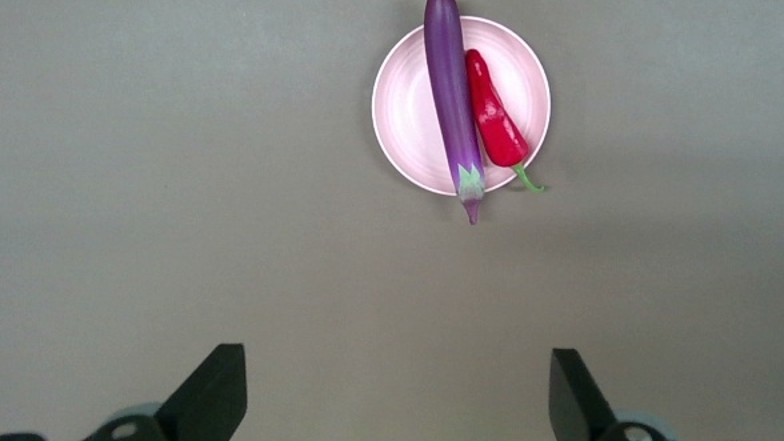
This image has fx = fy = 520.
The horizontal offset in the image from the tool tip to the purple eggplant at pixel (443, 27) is 2 cm to the right.
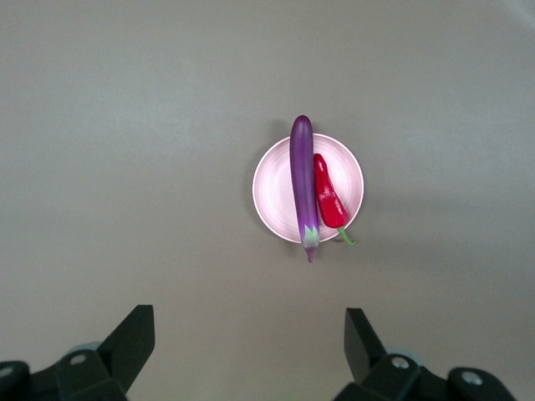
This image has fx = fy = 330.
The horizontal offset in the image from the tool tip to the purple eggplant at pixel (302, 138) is 6 cm to the right.
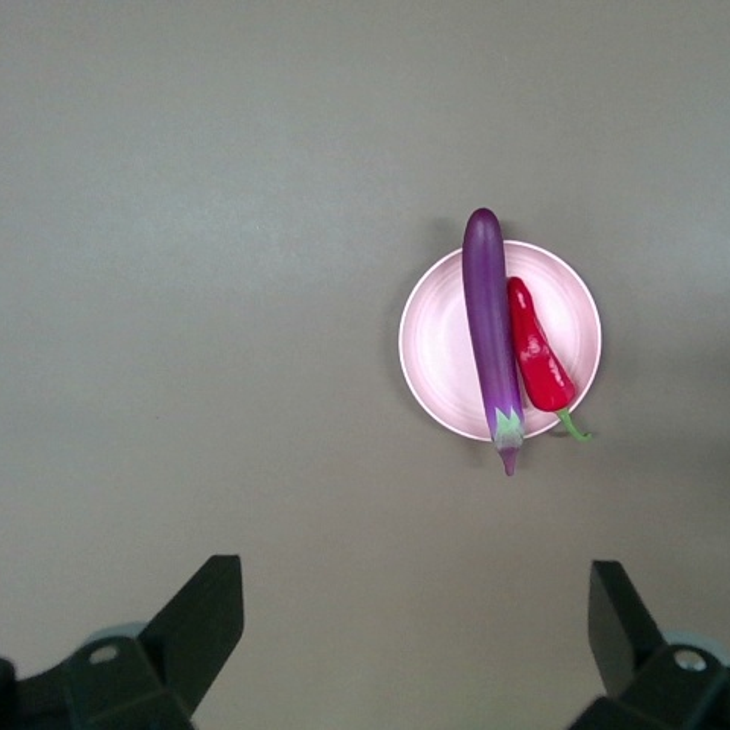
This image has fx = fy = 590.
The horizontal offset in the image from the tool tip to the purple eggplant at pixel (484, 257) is 4 cm to the right.
